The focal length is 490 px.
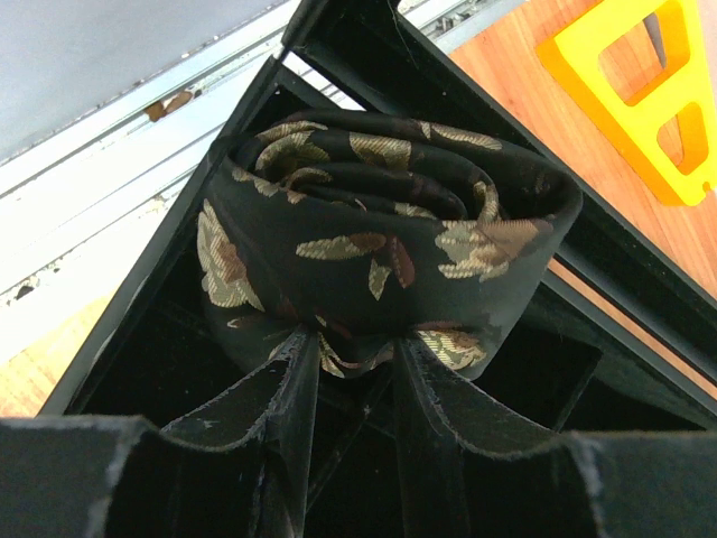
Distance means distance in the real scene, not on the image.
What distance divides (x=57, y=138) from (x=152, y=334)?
0.136 meters

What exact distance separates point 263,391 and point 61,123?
20.6cm

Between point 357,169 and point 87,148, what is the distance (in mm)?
170

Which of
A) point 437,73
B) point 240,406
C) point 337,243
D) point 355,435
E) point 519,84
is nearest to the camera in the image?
point 240,406

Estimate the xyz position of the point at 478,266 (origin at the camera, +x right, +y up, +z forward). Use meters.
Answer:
(0.028, 0.001, 0.114)

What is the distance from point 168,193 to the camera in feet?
0.788

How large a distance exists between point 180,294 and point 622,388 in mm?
220

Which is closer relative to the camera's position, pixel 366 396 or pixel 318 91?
pixel 318 91

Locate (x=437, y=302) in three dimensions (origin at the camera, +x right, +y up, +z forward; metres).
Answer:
(0.019, -0.008, 0.119)

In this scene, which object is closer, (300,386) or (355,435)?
(300,386)

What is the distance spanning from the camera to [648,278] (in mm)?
178

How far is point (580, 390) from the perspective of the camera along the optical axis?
209 millimetres

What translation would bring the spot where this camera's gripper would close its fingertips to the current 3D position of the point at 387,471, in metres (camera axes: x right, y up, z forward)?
(0.012, -0.059, 0.035)

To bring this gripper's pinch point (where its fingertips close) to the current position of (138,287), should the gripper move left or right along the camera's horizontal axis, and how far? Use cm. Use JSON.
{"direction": "left", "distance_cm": 6.1}

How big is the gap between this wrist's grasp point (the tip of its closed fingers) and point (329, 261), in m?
0.038

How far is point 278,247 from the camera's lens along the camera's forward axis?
0.397ft

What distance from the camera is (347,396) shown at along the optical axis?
0.575 ft

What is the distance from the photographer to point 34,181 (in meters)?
0.226

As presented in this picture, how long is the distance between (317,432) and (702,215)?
10.92 inches

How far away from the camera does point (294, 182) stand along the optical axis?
0.130m

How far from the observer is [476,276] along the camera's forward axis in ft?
0.379

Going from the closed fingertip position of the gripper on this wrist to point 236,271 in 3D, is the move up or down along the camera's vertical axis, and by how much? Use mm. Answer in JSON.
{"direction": "up", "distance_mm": 18}

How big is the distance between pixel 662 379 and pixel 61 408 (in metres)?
0.222

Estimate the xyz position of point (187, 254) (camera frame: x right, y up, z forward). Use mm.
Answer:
(-53, 4, 149)

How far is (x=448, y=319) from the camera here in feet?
0.402

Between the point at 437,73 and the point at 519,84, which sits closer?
the point at 437,73

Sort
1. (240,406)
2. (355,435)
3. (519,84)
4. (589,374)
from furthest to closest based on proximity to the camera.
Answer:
(519,84) > (589,374) > (355,435) > (240,406)
